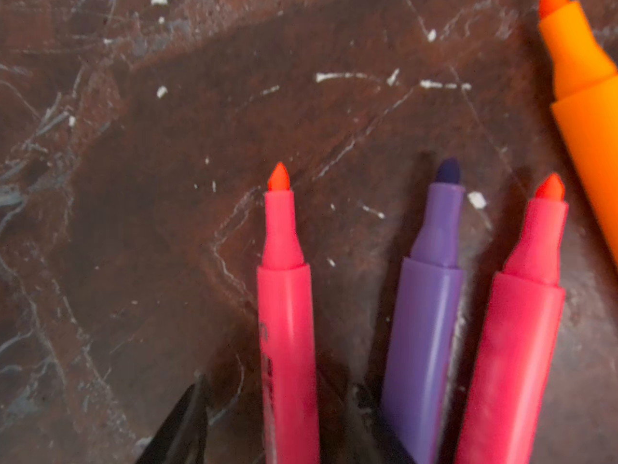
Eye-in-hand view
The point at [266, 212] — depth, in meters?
About 0.088 meters from the camera.
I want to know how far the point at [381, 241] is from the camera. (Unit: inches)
The camera is 3.9 inches from the point at [381, 241].
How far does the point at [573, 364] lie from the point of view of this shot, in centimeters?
Roughly 10.1 centimeters from the viewpoint.
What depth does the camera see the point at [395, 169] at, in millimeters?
It's roughly 96 millimeters from the lens.
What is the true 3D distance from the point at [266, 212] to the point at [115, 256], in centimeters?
About 5.2 centimeters.
